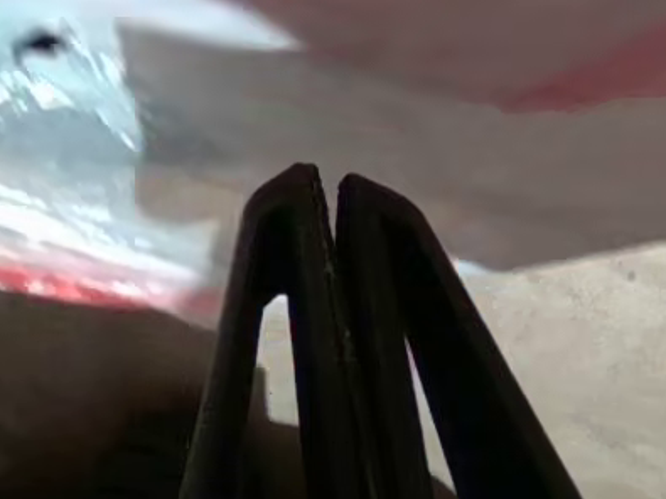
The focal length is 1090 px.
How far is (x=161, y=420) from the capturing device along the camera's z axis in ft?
1.93

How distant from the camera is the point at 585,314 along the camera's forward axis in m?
0.51

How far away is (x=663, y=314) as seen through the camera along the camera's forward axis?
1.657 feet

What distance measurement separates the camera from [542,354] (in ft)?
1.75
